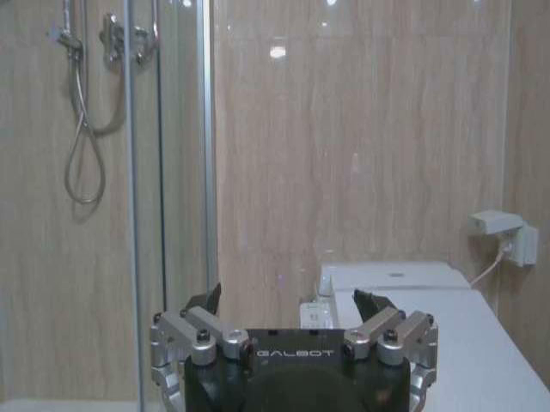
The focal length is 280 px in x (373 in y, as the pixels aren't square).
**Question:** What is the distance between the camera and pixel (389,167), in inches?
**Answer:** 37.3 inches

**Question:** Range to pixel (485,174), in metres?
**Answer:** 0.923 metres

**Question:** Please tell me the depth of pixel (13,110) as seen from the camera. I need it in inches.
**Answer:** 38.6 inches

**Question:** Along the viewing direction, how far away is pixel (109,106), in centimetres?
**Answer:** 96.5 centimetres

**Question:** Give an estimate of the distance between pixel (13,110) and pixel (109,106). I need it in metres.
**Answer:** 0.352 metres

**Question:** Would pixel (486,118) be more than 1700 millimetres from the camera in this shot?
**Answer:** No

